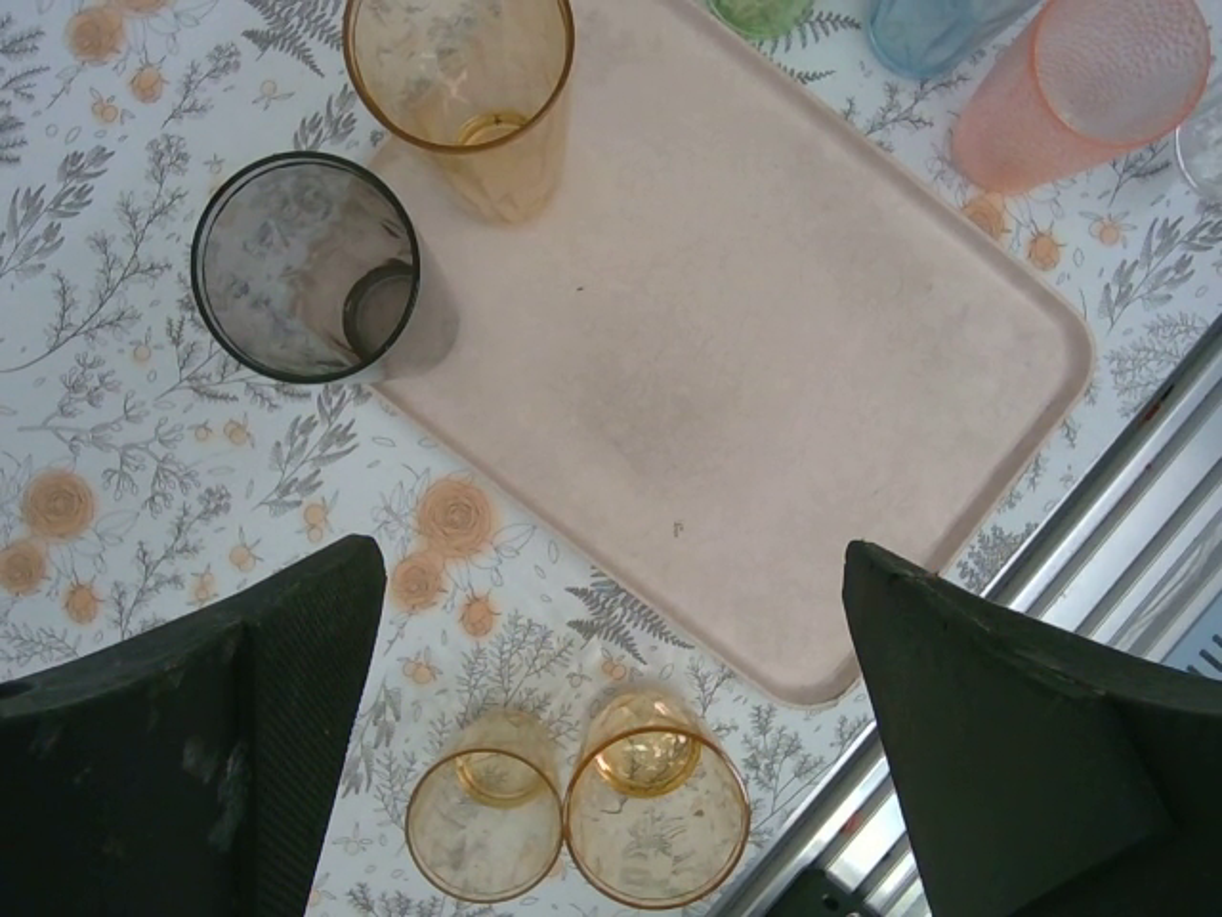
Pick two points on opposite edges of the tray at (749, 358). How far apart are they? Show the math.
Actual span ~ 27.1 cm
Edge pixels: (540, 514), (846, 125)
Span in pixels = sqrt((846 - 540)**2 + (514 - 125)**2) = 495 px
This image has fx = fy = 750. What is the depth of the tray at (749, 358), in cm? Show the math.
Depth = focal length * actual span / span in pixels = 750 * 27.1 / 495 = 41.1 cm
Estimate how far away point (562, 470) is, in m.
0.411
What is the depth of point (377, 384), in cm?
40.8
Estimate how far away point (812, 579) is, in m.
0.415
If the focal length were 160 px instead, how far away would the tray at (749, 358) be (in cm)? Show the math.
Depth = focal length * actual span / span in pixels = 160 * 27.1 / 495 = 8.8 cm
